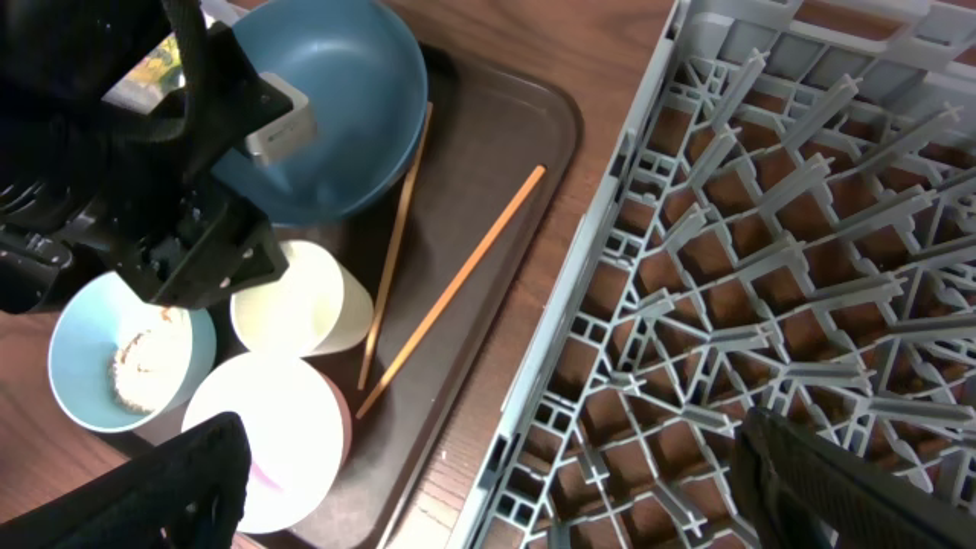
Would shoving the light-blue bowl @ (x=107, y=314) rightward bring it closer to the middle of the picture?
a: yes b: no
a
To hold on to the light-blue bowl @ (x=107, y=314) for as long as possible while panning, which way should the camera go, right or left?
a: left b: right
a
